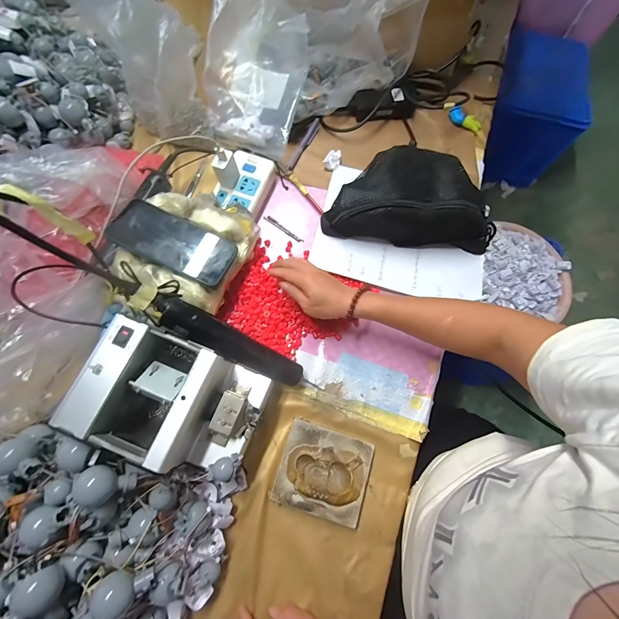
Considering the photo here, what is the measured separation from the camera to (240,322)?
1.552ft

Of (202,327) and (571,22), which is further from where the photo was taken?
(571,22)

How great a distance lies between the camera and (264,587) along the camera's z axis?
393mm

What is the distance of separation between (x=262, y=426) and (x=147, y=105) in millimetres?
597

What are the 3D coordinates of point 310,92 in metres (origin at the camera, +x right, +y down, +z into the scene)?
(0.002, -0.422, 0.585)

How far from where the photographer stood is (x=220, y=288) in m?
0.448

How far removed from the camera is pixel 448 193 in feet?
1.549

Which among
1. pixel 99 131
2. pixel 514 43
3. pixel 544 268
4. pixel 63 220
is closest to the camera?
pixel 63 220

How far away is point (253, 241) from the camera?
0.478 m

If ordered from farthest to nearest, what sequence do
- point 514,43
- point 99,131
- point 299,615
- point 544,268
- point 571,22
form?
1. point 571,22
2. point 514,43
3. point 544,268
4. point 99,131
5. point 299,615

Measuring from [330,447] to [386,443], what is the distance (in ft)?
0.290

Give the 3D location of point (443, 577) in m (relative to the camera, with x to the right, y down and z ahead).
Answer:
(0.100, 0.200, 0.224)

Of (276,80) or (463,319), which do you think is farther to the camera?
(276,80)

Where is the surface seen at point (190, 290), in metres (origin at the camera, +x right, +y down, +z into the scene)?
(-0.166, -0.026, 0.417)

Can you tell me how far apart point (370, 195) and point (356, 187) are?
0.104ft

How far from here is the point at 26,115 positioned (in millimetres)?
476

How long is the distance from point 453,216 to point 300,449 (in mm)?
422

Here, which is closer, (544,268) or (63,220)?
(63,220)

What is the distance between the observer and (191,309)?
0.366 m

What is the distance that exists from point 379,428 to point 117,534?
341 mm

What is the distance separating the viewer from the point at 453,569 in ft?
0.721

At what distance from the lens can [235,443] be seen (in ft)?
1.167

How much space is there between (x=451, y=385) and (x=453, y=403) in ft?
0.253
